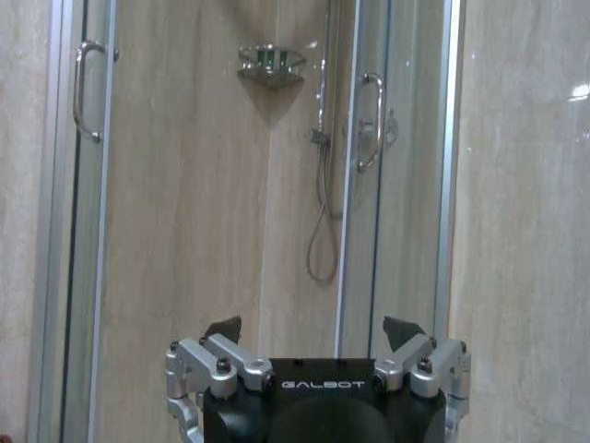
Need depth of the surface at (221, 158) from the camera.
=> 4.3 ft
Along the viewing direction, how far away is the surface at (305, 193)?
=> 4.2 ft
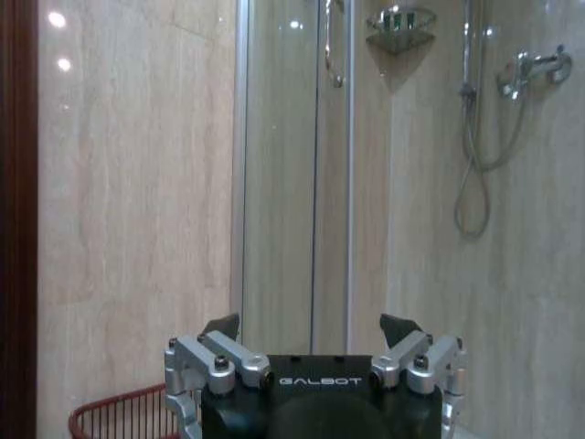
Need depth of the surface at (466, 194) from the camera.
=> 3.9 ft
Along the viewing direction, how far away is the surface at (150, 407)?
=> 2.8 ft
